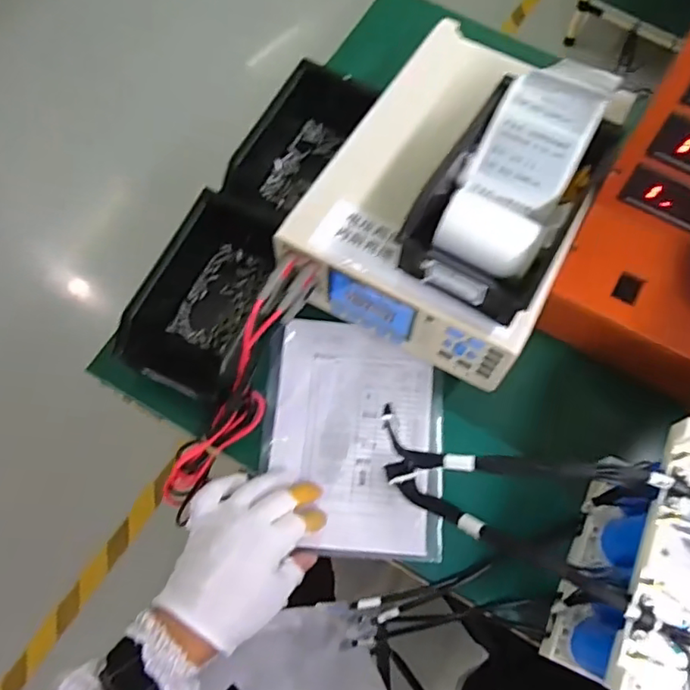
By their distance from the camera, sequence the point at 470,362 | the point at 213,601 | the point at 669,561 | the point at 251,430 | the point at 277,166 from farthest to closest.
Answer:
1. the point at 277,166
2. the point at 251,430
3. the point at 470,362
4. the point at 213,601
5. the point at 669,561

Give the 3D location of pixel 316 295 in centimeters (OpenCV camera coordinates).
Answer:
(-2.3, -4.3, 49.5)

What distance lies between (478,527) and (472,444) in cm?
12.8

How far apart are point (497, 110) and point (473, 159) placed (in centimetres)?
4.0

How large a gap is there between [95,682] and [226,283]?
35.1 cm

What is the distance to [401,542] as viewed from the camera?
1.610 ft

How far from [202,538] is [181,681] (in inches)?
3.71

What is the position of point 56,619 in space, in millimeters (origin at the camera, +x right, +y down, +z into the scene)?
(-570, 545, 1163)

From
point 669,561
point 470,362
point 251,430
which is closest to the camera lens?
point 669,561

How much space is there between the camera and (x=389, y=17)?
0.725m

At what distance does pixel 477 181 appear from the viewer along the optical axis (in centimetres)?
43.8

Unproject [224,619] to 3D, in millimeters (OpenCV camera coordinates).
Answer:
(-85, 196, 411)

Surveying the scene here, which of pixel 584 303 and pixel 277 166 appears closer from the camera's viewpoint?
pixel 584 303

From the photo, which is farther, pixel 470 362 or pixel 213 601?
pixel 470 362

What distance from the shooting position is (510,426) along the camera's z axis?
0.536 metres

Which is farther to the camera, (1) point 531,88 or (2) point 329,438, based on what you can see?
(2) point 329,438

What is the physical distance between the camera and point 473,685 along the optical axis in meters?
0.929

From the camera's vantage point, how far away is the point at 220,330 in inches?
22.31

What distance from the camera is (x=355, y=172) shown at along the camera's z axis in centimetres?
48.8

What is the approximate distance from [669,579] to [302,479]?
0.293 m

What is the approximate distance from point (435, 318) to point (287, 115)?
1.133ft

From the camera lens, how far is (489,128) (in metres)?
0.432

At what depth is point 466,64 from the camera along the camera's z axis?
54.8 cm
